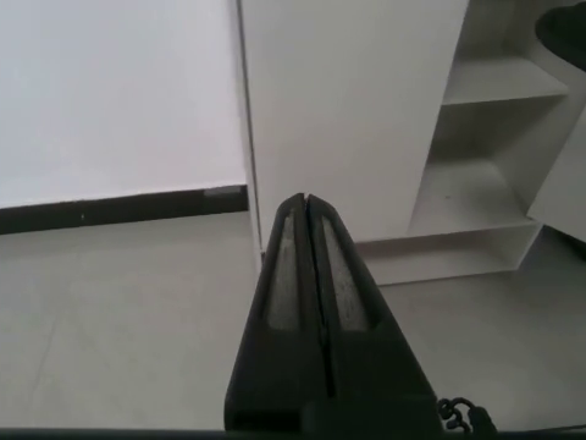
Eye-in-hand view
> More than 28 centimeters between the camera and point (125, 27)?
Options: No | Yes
Yes
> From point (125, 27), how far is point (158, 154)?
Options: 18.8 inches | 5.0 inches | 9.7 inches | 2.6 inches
9.7 inches
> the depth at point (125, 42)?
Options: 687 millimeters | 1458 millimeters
687 millimeters
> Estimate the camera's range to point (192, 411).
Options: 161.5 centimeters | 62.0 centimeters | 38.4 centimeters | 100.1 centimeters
62.0 centimeters
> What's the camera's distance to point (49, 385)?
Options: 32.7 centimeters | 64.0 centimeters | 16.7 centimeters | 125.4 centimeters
64.0 centimeters
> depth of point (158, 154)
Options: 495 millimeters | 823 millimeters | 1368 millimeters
823 millimeters
